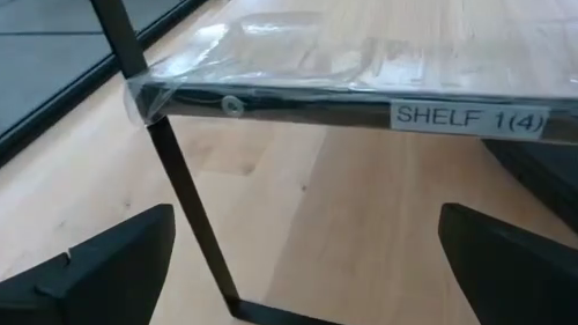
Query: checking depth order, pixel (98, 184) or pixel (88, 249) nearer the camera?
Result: pixel (88, 249)
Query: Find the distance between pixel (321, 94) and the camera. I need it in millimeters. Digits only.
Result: 102
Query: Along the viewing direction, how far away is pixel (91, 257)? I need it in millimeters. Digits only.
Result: 71
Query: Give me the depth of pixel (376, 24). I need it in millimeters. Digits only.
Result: 131
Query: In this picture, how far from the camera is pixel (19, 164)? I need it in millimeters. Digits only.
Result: 371
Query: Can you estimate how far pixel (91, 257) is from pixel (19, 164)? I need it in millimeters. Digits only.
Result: 384
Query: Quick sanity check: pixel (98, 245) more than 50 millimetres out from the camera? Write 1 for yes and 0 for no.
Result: 1
